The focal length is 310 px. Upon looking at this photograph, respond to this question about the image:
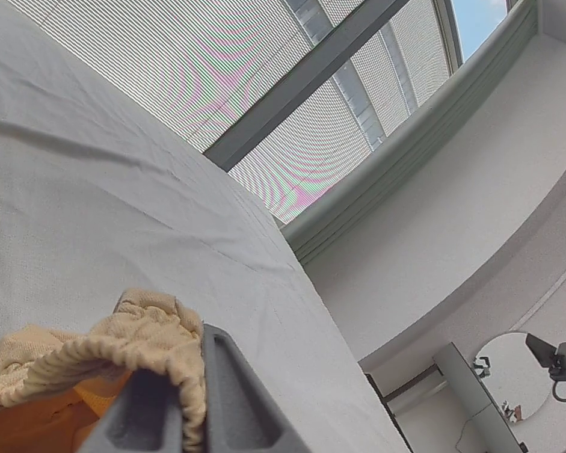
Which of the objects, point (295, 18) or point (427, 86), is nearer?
point (295, 18)

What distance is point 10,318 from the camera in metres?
0.218

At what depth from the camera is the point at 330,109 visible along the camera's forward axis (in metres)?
1.619

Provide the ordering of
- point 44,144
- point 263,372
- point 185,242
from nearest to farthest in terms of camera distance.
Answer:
point 44,144, point 263,372, point 185,242

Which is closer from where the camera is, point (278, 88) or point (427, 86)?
point (278, 88)

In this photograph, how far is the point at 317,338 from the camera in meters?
0.994

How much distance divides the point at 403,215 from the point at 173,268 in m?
1.920

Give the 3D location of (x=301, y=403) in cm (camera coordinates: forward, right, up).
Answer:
(62.1, 5.2, -36.0)

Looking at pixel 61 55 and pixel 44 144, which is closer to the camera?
pixel 44 144

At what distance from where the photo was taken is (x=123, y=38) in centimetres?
91.3

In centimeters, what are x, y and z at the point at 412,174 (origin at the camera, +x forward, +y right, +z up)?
(218.2, 91.4, 32.9)

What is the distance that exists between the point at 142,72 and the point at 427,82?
1.752 m

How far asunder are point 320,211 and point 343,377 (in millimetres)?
1164

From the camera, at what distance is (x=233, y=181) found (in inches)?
59.01

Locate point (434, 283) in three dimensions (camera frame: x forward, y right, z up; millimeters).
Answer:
(1963, 950, -369)

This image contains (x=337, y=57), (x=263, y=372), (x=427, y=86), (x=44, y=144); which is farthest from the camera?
(x=427, y=86)

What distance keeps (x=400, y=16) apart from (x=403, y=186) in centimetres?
112.1

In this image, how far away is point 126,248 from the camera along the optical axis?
0.450 meters

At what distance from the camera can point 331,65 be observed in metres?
1.391

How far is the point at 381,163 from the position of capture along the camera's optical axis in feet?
6.370

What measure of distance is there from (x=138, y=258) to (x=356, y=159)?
175.3 cm

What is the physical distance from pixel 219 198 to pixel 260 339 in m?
0.576

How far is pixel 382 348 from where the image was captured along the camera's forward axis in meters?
2.053
